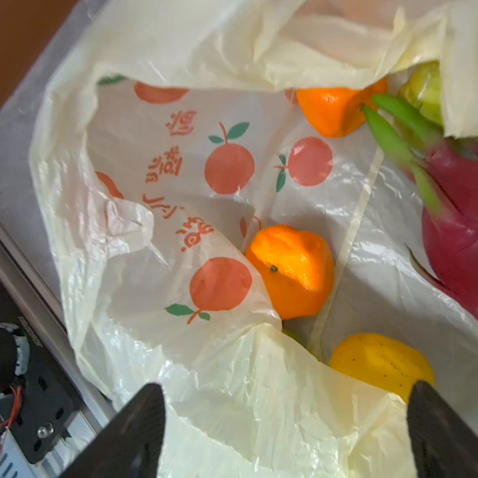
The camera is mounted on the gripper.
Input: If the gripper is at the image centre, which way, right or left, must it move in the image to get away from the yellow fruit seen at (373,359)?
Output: left
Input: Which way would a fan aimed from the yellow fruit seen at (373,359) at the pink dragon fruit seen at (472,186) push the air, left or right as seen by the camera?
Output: right
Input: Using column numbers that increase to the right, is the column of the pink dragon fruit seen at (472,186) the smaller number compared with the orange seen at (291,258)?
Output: no
